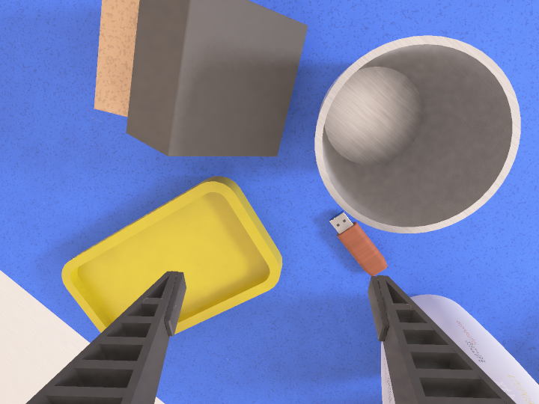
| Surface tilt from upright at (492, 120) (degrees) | 0 |
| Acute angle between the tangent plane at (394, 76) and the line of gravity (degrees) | 90 |
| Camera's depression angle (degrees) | 71 |
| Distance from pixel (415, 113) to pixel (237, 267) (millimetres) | 163 |
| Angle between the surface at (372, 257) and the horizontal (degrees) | 1 |
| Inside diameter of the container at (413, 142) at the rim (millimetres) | 66 |
